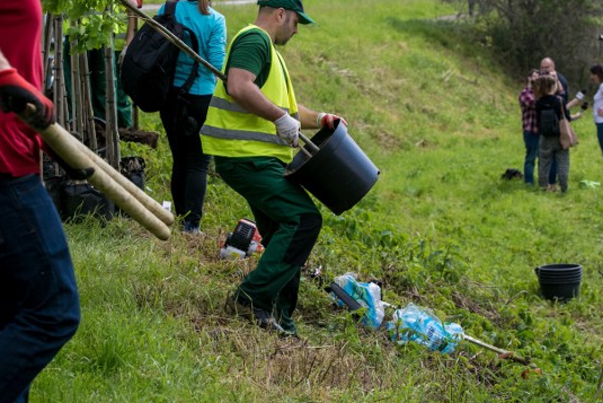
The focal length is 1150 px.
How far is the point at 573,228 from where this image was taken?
1445 centimetres

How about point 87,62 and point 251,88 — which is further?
point 87,62

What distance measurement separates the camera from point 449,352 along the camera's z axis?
7381mm

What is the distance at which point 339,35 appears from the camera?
25.7 meters

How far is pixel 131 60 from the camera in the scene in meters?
8.27

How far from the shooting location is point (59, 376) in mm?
5111

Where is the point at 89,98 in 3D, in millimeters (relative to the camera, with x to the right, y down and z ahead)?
(-1636, -792, 8831)

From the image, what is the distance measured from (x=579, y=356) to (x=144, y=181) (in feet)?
11.8

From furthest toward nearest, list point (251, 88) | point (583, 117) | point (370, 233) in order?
1. point (583, 117)
2. point (370, 233)
3. point (251, 88)

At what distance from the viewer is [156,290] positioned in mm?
6669

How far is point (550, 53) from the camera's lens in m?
29.6

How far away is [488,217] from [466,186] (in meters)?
2.12

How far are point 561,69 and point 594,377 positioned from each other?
2257 centimetres

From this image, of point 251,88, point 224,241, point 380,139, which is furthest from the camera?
point 380,139

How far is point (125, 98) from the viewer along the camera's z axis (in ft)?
36.2

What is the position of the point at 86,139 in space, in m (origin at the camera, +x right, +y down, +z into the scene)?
(-1.69, -0.49, 8.98)

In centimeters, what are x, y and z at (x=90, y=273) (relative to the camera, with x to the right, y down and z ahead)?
(-124, 42, 676)

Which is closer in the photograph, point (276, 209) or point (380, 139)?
point (276, 209)

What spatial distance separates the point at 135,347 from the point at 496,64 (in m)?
24.9

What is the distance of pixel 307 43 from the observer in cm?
2399

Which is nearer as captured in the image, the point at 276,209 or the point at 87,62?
the point at 276,209

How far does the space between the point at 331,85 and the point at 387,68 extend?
323cm

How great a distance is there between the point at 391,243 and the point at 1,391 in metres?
6.56
